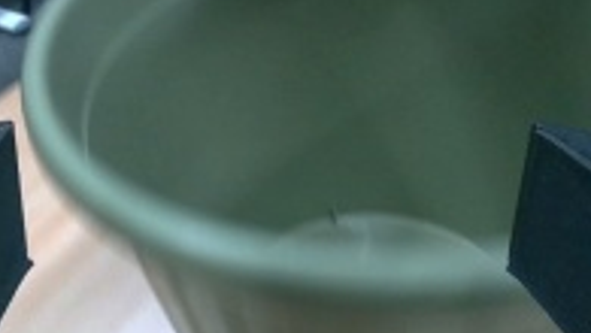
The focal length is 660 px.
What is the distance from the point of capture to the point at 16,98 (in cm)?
51.6

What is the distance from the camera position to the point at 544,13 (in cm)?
27.0

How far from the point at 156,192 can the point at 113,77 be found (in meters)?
0.054

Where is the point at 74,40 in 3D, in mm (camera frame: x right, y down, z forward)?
(-75, -43, 216)

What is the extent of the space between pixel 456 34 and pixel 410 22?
2.0 centimetres

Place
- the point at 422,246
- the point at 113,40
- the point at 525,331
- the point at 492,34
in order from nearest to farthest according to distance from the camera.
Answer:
the point at 525,331 < the point at 113,40 < the point at 492,34 < the point at 422,246

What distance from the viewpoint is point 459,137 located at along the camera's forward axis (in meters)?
0.319

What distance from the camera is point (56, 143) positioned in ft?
0.531

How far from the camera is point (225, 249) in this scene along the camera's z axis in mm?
133

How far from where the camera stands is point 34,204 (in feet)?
1.399

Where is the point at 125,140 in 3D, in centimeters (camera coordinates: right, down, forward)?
(-6.6, -1.0, 24.8)

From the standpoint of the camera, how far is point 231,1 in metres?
0.284

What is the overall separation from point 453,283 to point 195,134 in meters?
0.185

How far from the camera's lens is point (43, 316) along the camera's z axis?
36.0cm

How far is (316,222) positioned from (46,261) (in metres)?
0.168

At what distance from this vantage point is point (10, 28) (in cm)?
182.6

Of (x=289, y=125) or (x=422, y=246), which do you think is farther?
(x=422, y=246)

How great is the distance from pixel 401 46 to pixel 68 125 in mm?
170

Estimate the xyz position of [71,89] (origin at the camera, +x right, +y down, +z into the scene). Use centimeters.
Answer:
(-7.4, -2.5, 20.8)

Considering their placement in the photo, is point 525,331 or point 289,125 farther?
point 289,125

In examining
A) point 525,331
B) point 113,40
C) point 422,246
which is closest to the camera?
point 525,331

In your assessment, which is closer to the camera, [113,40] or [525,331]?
[525,331]

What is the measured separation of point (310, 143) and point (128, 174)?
11.1 cm
